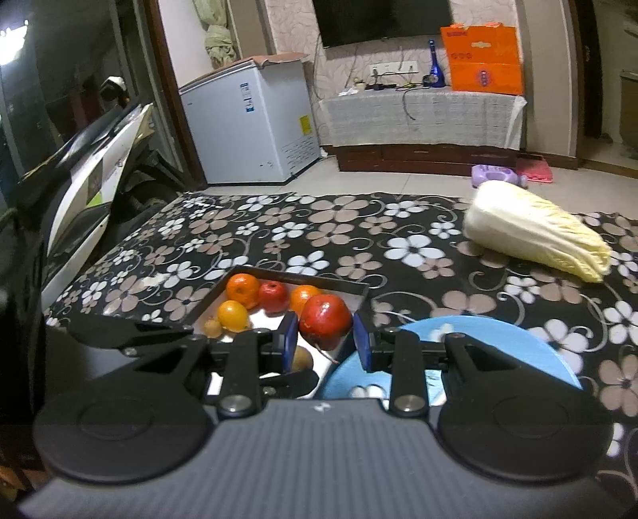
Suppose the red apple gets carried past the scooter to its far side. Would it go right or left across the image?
Left
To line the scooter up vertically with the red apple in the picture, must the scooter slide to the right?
Yes
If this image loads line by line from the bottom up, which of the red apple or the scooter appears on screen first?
The red apple
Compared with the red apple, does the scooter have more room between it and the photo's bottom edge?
Yes
